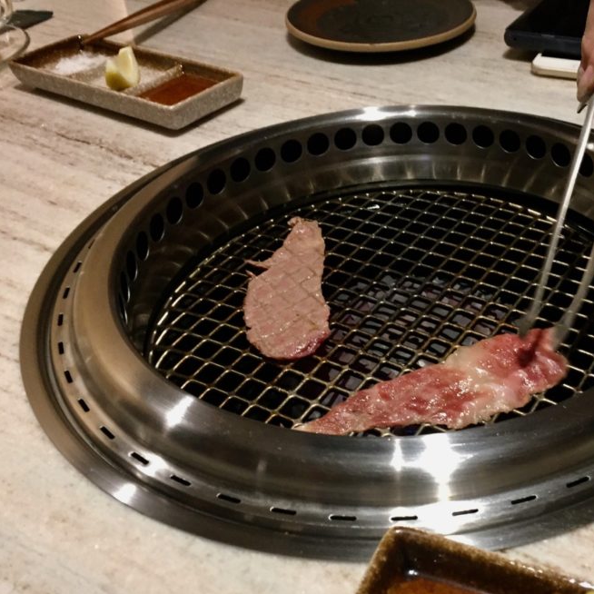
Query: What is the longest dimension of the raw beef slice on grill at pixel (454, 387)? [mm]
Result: 131 millimeters
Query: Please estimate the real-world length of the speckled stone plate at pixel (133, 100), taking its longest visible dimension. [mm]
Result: 153 millimeters
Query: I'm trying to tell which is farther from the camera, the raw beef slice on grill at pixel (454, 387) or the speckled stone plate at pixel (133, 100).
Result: the speckled stone plate
